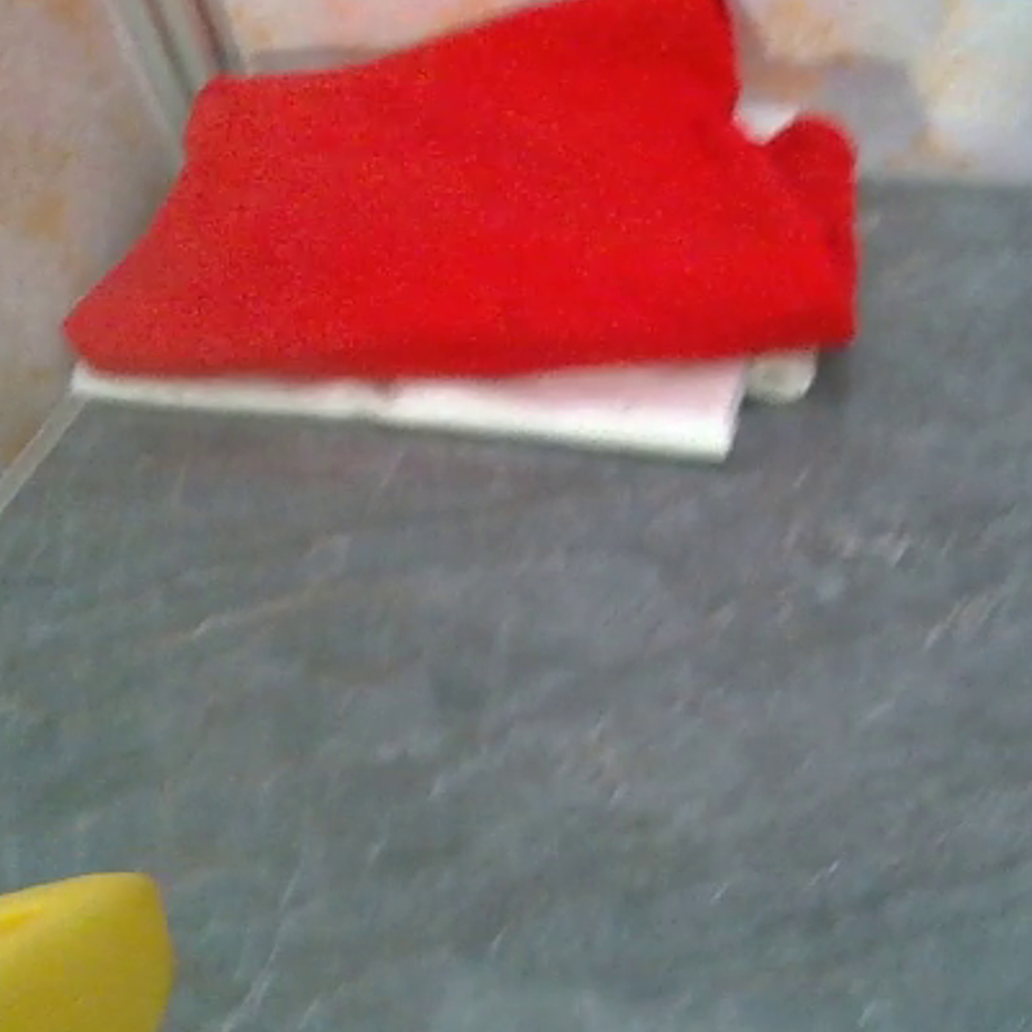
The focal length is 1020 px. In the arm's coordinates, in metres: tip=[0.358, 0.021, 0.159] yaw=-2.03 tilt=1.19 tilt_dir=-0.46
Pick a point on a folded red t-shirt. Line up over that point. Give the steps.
Folded red t-shirt: at (479, 204)
Where the gripper would land: below the picture
Error right in the picture: about -0.070 m
Error up in the picture: about 0.309 m
Picture right, in the arm's axes = (cos(yaw), sin(yaw)) = (cos(-2.03), sin(-2.03)) = (-0.443, -0.896)
Picture up, in the arm's axes = (-sin(yaw), cos(yaw)) = (0.896, -0.443)
Move = error right * picture right + error up * picture up = -0.070 * (-0.443, -0.896) + 0.309 * (0.896, -0.443) = (0.308, -0.074) m
Goal = tip + move = (0.358, 0.021) + (0.308, -0.074) = (0.666, -0.053) m
Distance to move = sqrt(0.308^2 + (-0.074)^2) = 0.317 m
Lined up to begin with (within 0.02 m)? 0.317 >= 0.02, so no
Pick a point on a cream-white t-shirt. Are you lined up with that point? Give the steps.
Cream-white t-shirt: at (608, 405)
Where the gripper would land: below the picture
Error right in the picture: about -0.021 m
Error up in the picture: about 0.223 m
Picture right, in the arm's axes = (cos(yaw), sin(yaw)) = (cos(-2.03), sin(-2.03)) = (-0.443, -0.896)
Picture up, in the arm's axes = (-sin(yaw), cos(yaw)) = (0.896, -0.443)
Move = error right * picture right + error up * picture up = -0.021 * (-0.443, -0.896) + 0.223 * (0.896, -0.443) = (0.209, -0.080) m
Goal = tip + move = (0.358, 0.021) + (0.209, -0.080) = (0.567, -0.059) m
Distance to move = sqrt(0.209^2 + (-0.080)^2) = 0.224 m
Lined up (within 0.02 m)? 0.224 >= 0.02, so no
